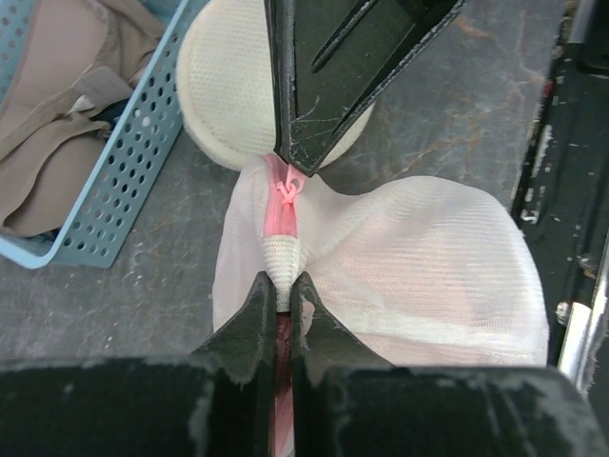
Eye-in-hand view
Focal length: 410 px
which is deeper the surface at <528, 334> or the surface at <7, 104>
The surface at <7, 104>.
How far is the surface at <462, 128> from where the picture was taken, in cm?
35.1 cm.
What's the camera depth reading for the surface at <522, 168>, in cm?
33.2 cm.
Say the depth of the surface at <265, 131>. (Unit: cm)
33.1 cm.
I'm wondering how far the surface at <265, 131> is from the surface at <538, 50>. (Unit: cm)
24.2 cm.
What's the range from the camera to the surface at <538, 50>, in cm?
35.4 cm.
